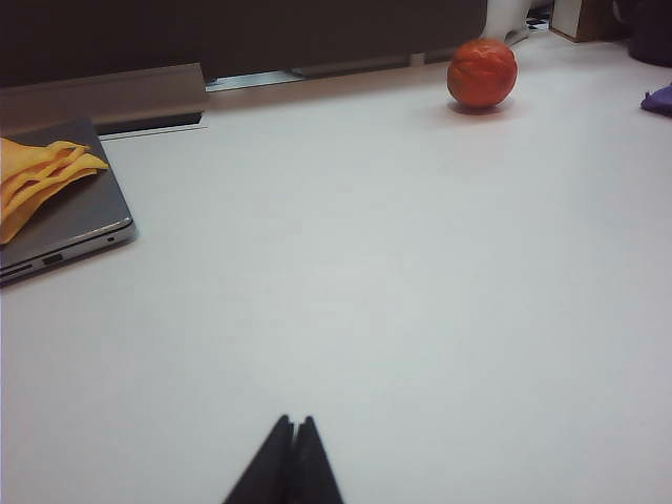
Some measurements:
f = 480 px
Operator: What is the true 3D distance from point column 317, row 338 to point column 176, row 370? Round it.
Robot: Straight line: 9 centimetres.
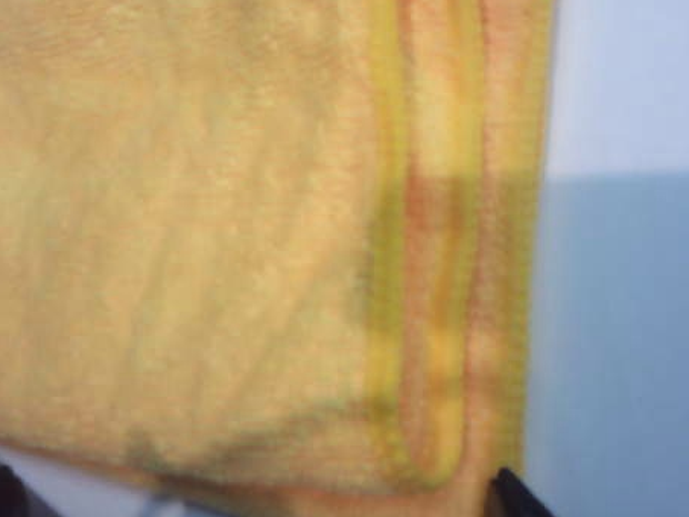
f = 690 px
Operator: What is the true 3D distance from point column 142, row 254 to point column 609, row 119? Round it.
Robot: Straight line: 9 centimetres.
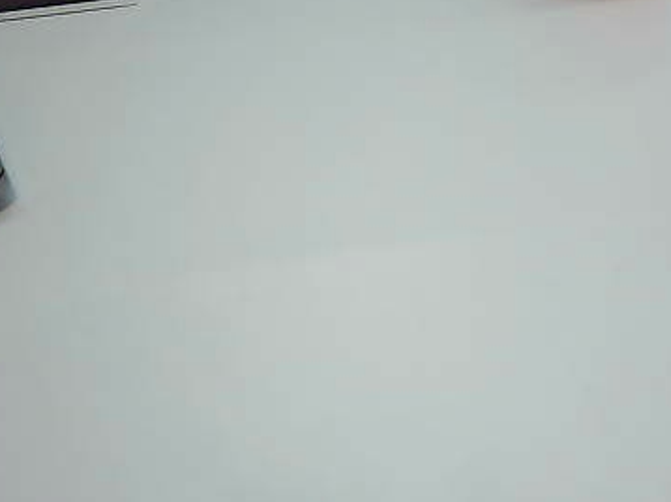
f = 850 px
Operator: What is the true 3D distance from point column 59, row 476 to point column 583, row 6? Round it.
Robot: Straight line: 41 centimetres.
